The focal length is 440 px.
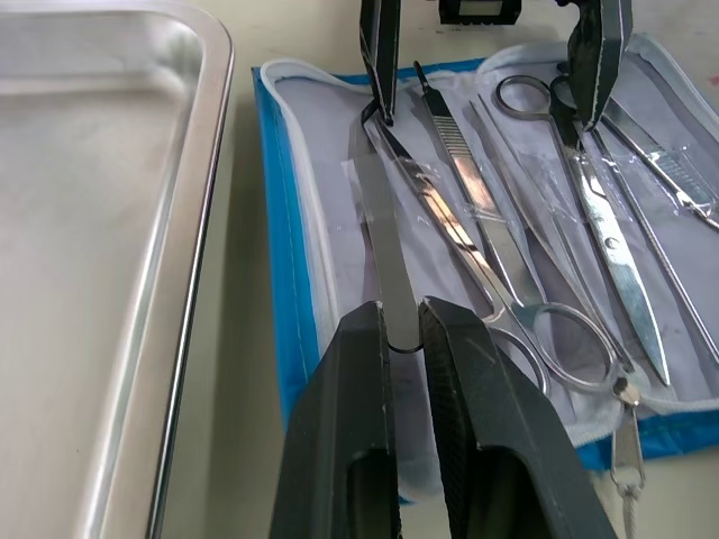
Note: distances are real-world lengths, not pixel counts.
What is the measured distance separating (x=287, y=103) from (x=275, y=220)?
65 millimetres

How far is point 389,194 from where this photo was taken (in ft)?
0.473

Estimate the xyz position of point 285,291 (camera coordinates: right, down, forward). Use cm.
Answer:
(-1.9, 0.6, 11.4)

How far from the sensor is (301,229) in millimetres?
125

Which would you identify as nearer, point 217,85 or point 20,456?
point 20,456

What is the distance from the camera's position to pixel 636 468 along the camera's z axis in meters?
0.107

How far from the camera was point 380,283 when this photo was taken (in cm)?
11.8

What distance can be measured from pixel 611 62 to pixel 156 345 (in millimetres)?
174

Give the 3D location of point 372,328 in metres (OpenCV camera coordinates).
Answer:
(0.002, 0.011, 0.080)

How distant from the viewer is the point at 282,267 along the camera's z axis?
0.117 m

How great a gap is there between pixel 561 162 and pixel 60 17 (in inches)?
8.26

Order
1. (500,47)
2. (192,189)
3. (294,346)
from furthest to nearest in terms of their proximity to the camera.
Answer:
(500,47) → (192,189) → (294,346)

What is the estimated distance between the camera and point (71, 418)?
0.418 feet

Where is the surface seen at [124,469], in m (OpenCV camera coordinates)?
(-0.051, 0.043, 0.094)

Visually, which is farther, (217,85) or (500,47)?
(500,47)

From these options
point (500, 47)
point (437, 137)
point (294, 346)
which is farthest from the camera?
point (500, 47)

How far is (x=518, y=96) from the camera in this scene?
18.1cm

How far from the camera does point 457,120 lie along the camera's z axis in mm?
174

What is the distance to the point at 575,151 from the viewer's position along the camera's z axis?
16.1cm

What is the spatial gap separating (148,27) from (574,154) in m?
0.180

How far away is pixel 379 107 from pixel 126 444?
136mm

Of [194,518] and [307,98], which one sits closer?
[194,518]

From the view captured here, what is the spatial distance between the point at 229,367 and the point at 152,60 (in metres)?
0.151
